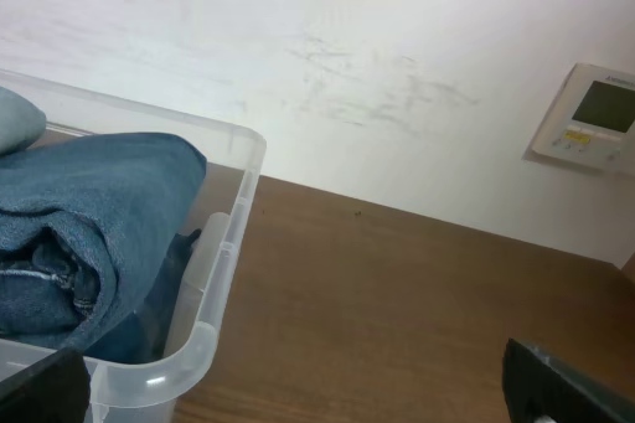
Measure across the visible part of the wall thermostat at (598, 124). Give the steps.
Actual size ≈ 12.8 cm
Endpoints: (587, 165), (614, 71)
Size in pixels = √((614 - 587)² + (165 - 71)²) = 98 px
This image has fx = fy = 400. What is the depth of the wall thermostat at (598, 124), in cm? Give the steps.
Depth = focal length · actual size / size in pixels = 400 · 12.8 / 98 = 52.2 cm
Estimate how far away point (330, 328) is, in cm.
36.8
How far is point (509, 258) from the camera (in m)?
0.586
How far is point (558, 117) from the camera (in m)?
0.551
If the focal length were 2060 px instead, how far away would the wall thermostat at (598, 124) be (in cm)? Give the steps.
Depth = focal length · actual size / size in pixels = 2060 · 12.8 / 98 = 269.1 cm
